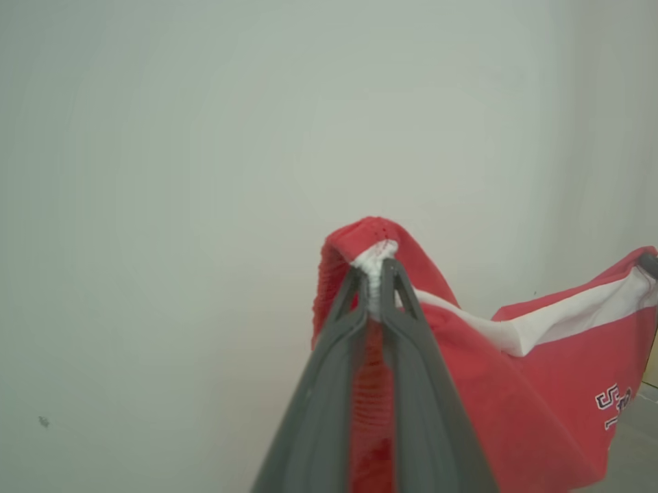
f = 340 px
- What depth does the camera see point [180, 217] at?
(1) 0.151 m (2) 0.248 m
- 2
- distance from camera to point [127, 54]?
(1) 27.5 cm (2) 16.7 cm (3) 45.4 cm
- 1
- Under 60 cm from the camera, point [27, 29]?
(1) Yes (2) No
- 1
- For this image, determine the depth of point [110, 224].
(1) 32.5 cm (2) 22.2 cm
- 2
